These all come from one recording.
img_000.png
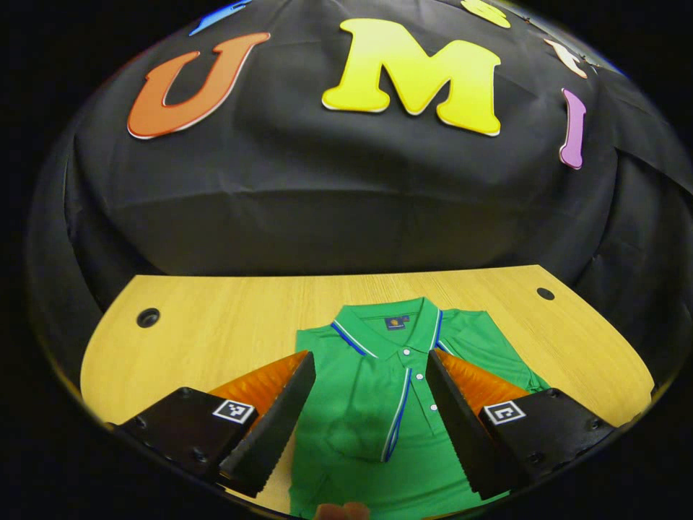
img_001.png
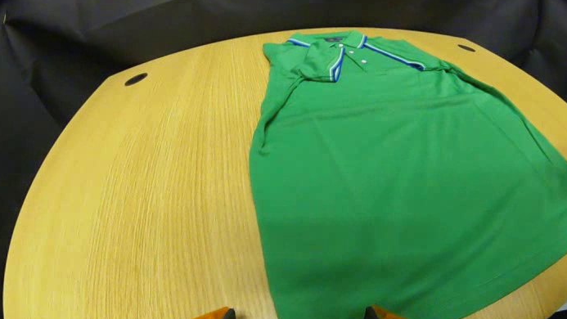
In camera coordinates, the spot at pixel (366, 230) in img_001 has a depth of 16 centimeters.
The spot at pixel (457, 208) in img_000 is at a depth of 40 centimeters.
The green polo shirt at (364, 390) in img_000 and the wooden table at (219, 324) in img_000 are 23 centimeters apart.
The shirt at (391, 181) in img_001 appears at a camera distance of 19 centimeters.
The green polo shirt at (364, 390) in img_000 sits 20 centimeters from the camera.
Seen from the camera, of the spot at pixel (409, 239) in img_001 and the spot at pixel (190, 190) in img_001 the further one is the spot at pixel (190, 190) in img_001.
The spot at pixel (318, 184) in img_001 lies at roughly 20 centimeters from the camera.
